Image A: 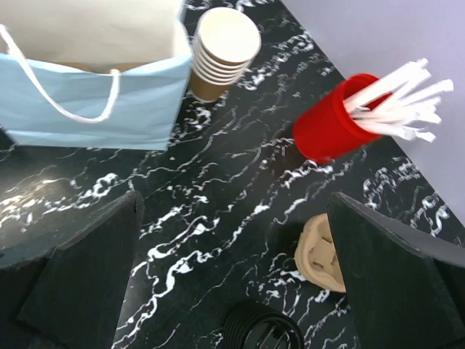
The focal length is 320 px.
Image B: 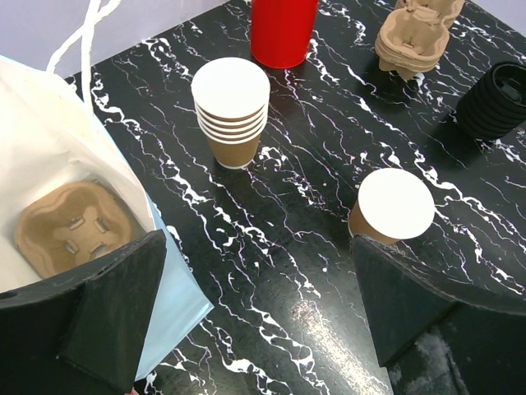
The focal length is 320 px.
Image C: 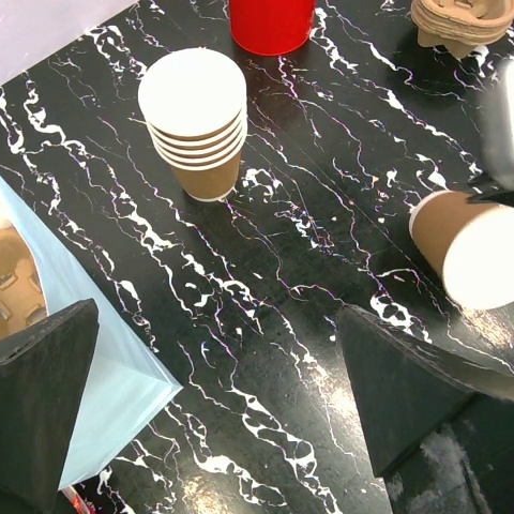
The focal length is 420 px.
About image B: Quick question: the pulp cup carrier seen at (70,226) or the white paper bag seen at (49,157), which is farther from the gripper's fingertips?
the pulp cup carrier
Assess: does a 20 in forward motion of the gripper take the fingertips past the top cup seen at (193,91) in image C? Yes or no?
yes
